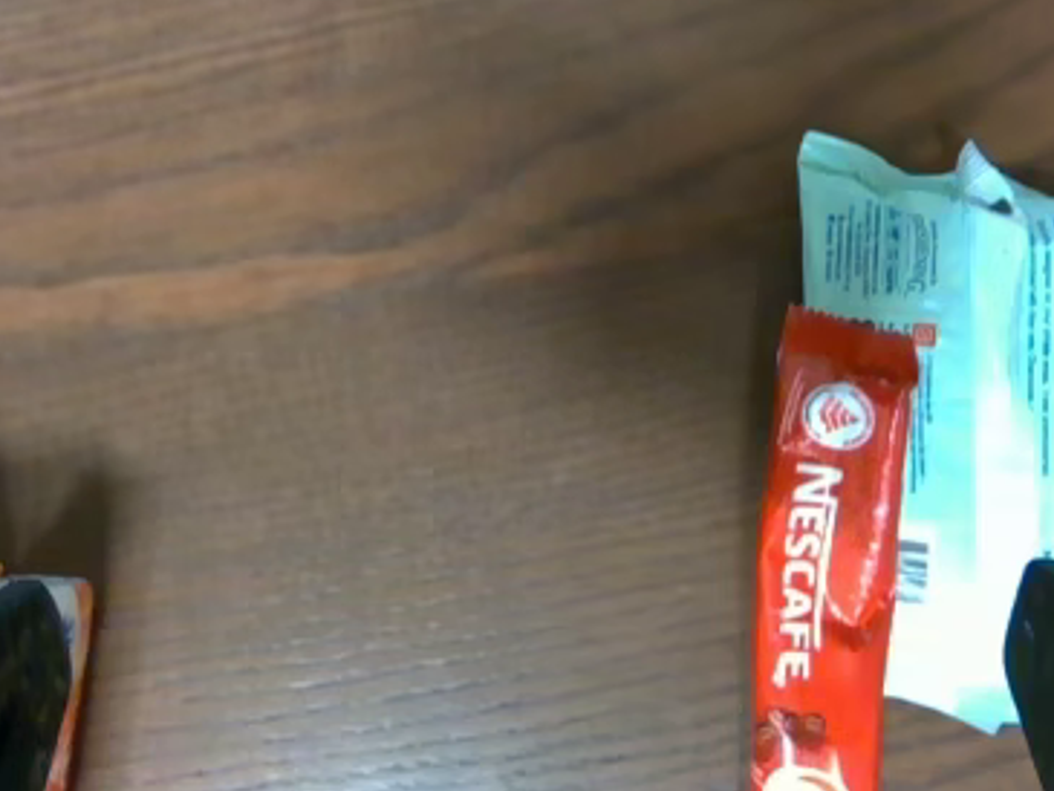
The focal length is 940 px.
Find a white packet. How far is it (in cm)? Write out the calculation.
Position in the image: (934, 249)
Opposite edges: (964, 151), (986, 728)
Span in the image = √((986 − 964)² + (728 − 151)²) = 577 px
Real span ≈ 13.3 cm
Depth = focal length × real span / span in the image = 940 × 13.3 / 577 = 21.7 cm
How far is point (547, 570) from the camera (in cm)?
23.3
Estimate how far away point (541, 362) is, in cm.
24.6
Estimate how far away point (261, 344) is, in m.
0.256
